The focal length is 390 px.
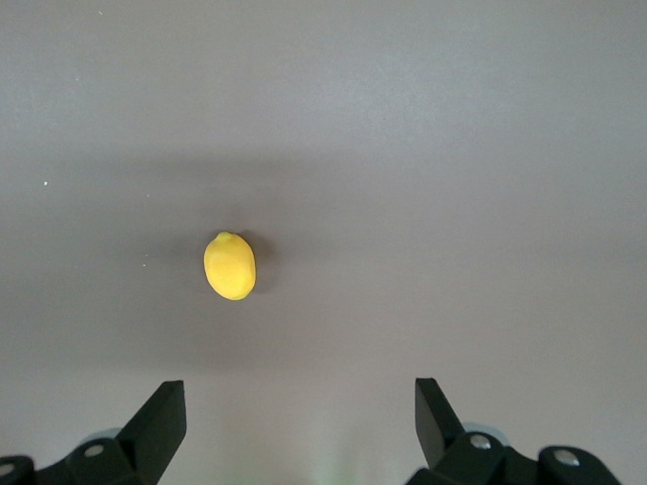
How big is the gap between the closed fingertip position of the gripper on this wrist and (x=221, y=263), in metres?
0.340

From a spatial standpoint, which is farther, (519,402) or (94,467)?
(519,402)

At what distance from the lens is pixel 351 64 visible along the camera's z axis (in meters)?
0.468

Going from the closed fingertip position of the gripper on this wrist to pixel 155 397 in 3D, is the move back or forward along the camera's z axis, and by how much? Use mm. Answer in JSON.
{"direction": "back", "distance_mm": 25}

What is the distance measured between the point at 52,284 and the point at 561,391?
2.529 ft

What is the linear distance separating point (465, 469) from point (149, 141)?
1.673ft

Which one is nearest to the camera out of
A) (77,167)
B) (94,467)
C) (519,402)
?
(94,467)

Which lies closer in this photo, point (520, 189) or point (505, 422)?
point (520, 189)

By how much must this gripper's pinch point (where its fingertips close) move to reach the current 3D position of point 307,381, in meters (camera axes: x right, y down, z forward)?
(-0.017, 0.149, 0.428)

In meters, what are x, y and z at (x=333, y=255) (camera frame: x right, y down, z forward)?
(0.010, 0.015, 0.536)

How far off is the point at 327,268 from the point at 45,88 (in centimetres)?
41.7

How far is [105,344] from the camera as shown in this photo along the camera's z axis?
57.3cm

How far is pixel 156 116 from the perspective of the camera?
48.5cm

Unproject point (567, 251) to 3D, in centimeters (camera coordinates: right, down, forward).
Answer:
(33.3, 1.0, 53.5)

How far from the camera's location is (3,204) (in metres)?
0.515

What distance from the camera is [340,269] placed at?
54.2cm

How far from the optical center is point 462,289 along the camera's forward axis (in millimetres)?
550

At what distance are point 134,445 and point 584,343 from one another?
2.112 ft

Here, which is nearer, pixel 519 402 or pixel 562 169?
pixel 562 169

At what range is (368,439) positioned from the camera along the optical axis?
0.622 metres

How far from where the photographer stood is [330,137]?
49.2cm

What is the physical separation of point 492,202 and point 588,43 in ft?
0.697

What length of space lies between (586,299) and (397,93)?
1.301ft

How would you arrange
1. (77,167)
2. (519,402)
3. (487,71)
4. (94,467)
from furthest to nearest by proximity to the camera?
(519,402) > (77,167) > (487,71) > (94,467)

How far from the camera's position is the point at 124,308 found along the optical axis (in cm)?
55.8

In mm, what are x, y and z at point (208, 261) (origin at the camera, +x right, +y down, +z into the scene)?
(-146, 21, 486)

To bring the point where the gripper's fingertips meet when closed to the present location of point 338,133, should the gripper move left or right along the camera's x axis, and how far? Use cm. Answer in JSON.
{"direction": "right", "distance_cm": 2.6}
